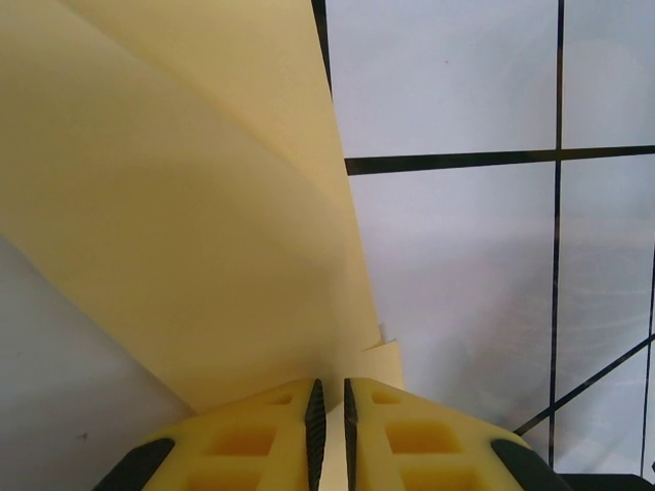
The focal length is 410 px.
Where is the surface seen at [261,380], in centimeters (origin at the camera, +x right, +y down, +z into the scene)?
(-1.4, 2.8, 8.5)

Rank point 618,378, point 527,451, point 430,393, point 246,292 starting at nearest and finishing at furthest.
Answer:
point 527,451 → point 246,292 → point 430,393 → point 618,378

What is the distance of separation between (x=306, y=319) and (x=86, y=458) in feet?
0.155

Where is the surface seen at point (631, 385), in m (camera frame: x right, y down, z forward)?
(0.158, 0.071, 0.207)

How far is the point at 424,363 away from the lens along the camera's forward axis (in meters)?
0.116

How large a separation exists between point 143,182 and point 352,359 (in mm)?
62

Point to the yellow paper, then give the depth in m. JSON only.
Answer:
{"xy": [185, 206], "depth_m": 0.073}

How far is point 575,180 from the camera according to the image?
0.504 feet

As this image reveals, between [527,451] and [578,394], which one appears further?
[578,394]

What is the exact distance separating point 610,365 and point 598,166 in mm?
96

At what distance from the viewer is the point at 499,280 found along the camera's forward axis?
132 mm

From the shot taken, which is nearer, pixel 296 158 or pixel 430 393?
pixel 296 158

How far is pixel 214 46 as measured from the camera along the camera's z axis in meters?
0.074

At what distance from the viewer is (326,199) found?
0.298ft

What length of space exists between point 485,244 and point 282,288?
2.83 inches

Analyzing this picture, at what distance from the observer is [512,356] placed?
141mm

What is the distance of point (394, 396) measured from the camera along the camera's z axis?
0.260ft

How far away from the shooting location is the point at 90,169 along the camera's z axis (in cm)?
6.4
